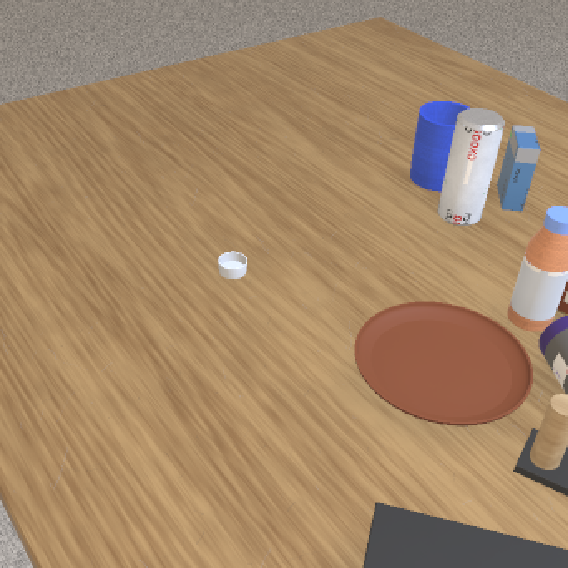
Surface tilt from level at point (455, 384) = 0°
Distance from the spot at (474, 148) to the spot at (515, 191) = 12 cm
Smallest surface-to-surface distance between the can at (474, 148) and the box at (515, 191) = 3 cm
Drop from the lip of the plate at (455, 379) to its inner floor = 1 cm
